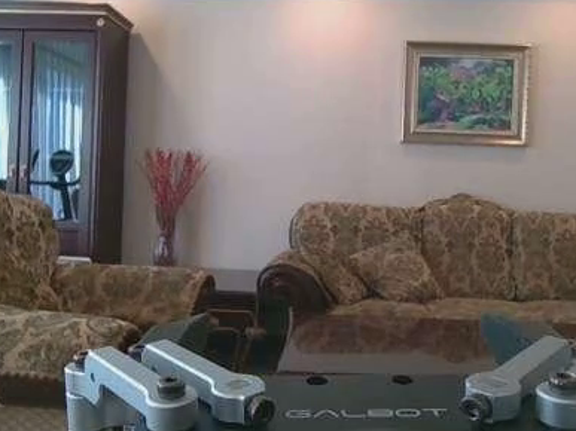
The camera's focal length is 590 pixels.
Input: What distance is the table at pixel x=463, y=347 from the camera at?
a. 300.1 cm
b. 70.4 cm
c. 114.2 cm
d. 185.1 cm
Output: d
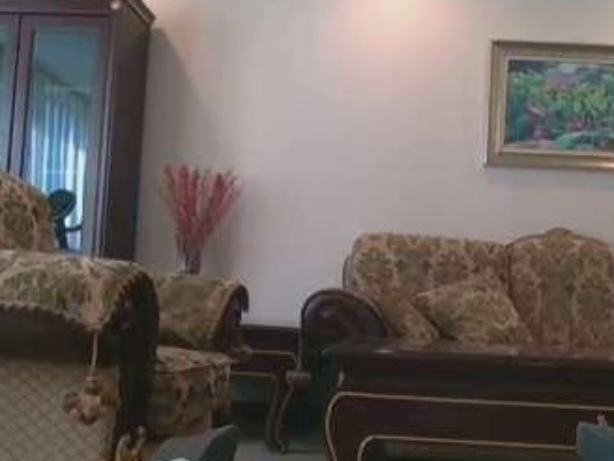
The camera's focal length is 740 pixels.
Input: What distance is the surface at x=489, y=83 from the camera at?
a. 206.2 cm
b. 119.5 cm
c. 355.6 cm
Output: c
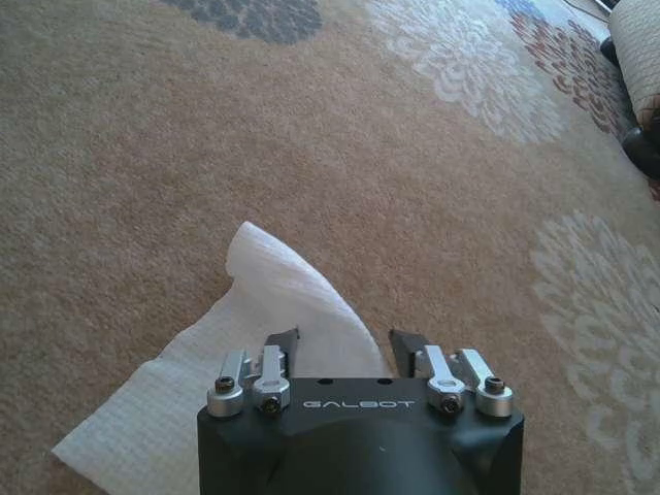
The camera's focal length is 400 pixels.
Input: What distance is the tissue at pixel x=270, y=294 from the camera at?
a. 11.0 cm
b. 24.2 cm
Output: b
